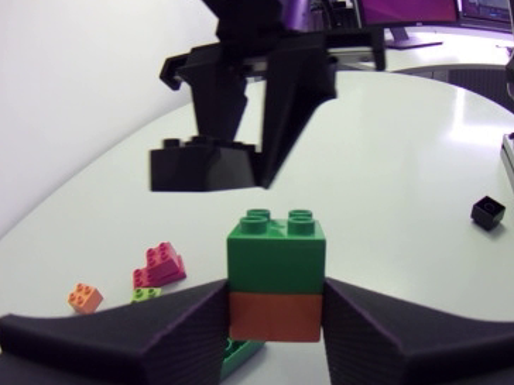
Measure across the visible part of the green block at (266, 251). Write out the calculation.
Actual size ≈ 3.1 cm
Opposite edges: (228, 251), (325, 251)
Size in pixels = 325 - 228 = 97 px
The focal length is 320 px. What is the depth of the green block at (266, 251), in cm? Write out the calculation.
Depth = focal length × actual size / size in pixels = 320 × 3.1 / 97 = 10.2 cm
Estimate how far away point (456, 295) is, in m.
0.25
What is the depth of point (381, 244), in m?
0.33
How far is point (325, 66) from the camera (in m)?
0.17
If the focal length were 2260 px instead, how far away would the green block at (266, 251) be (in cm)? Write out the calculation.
Depth = focal length × actual size / size in pixels = 2260 × 3.1 / 97 = 72.2 cm
